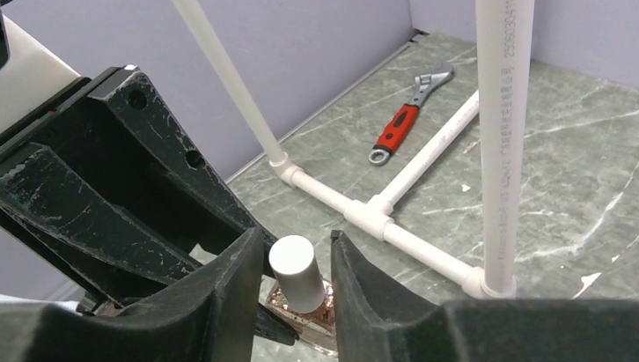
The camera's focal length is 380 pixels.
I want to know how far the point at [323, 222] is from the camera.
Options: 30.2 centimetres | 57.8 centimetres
57.8 centimetres
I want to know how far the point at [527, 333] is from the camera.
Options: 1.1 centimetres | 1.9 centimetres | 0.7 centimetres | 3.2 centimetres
3.2 centimetres
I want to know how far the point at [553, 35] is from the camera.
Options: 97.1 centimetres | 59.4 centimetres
59.4 centimetres
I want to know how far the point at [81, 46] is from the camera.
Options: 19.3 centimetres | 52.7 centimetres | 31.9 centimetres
52.7 centimetres
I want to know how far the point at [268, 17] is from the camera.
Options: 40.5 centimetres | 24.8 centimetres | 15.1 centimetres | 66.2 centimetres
66.2 centimetres
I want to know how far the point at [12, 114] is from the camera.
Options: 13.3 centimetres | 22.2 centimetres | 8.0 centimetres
13.3 centimetres
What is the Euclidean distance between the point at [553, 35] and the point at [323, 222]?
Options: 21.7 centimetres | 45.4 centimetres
45.4 centimetres
